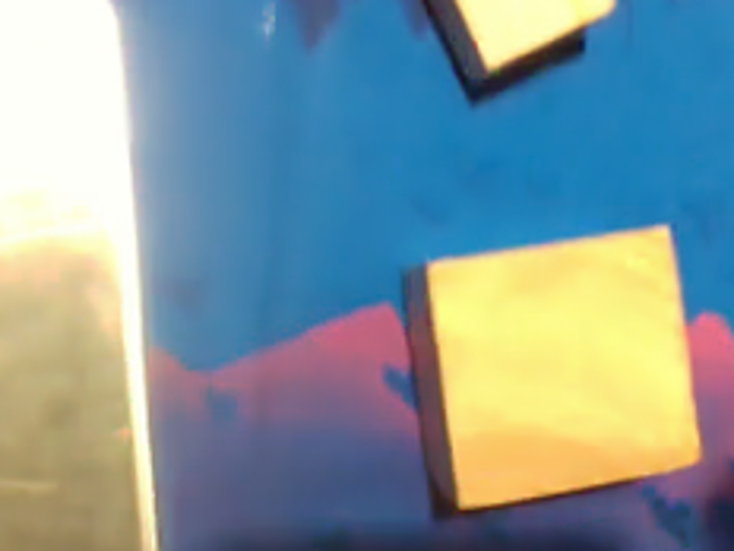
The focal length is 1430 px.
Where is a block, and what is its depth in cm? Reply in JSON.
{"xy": [545, 324], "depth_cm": 27.5}
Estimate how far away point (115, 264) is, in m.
0.301
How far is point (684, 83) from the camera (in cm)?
32.6
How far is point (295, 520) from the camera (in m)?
0.322
